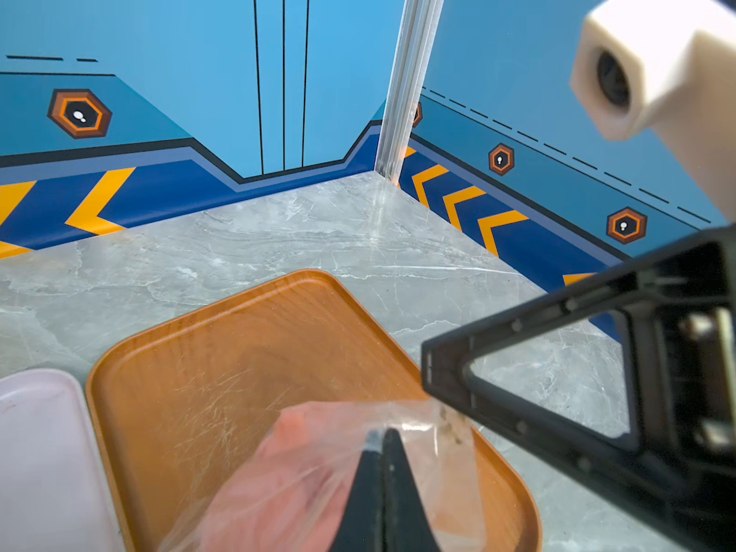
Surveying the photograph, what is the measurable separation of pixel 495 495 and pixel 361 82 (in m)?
0.551

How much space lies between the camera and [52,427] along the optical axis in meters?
0.225

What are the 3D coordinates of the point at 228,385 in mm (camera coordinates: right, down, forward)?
(-114, 85, 265)

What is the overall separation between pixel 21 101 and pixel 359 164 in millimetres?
446

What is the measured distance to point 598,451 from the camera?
7.7 centimetres

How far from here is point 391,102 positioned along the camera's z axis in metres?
0.572

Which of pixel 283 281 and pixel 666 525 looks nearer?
pixel 666 525

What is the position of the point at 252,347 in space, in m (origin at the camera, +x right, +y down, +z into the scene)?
(-0.105, 0.062, 0.293)

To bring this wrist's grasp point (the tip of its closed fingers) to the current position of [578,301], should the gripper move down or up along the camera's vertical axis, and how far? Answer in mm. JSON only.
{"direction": "up", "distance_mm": 42}

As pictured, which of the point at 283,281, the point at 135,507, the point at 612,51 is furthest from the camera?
the point at 283,281

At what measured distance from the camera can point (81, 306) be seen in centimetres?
29.7

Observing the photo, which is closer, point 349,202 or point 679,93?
point 679,93

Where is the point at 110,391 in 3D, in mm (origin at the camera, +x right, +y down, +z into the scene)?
(-193, 82, 246)

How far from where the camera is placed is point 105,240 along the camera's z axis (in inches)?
14.08

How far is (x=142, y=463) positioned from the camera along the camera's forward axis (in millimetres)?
218

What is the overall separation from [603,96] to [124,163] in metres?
0.449

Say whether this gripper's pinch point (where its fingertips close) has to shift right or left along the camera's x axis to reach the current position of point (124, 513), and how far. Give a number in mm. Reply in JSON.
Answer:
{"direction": "left", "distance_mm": 153}

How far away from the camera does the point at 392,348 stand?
312 mm

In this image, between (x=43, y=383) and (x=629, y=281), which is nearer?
(x=629, y=281)

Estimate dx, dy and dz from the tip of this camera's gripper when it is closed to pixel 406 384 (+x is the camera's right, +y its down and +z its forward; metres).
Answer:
(0.032, 0.047, 0.197)

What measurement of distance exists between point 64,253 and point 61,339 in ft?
0.361

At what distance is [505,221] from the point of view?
51.7 centimetres

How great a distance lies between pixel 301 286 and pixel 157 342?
138 mm

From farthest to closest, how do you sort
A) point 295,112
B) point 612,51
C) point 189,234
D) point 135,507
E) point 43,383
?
point 295,112, point 189,234, point 43,383, point 135,507, point 612,51

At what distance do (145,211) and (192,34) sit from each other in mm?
203

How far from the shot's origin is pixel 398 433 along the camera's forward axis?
0.094 metres

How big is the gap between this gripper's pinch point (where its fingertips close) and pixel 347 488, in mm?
51
